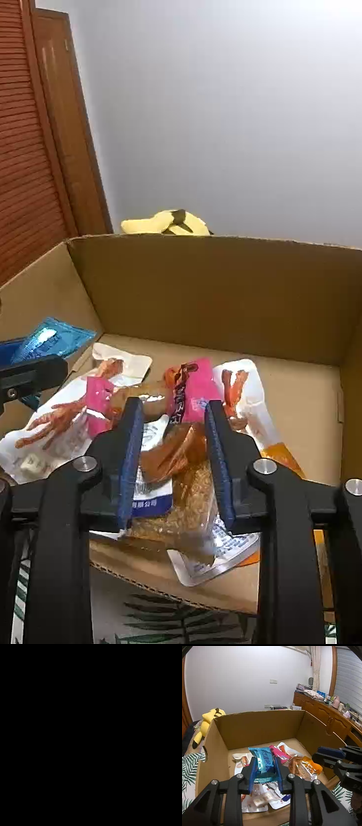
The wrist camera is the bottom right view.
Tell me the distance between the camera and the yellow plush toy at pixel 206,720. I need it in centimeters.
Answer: 56.6
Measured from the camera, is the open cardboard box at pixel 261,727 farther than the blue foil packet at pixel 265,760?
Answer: yes
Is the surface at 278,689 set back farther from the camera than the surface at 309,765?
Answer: yes
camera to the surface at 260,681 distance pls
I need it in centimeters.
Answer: 151.8
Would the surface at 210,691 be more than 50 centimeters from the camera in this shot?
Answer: yes
